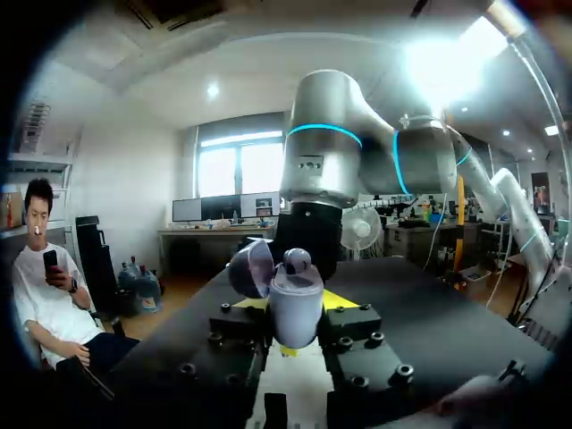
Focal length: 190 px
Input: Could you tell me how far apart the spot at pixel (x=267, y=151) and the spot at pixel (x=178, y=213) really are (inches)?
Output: 68.1 in
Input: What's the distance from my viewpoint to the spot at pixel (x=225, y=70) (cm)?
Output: 154.9 cm
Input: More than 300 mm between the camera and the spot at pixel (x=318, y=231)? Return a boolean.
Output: false
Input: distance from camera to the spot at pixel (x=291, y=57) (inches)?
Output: 58.7 in
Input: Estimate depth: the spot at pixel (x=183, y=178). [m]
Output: 2.848 m
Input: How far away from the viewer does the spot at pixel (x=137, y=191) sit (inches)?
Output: 72.6 in
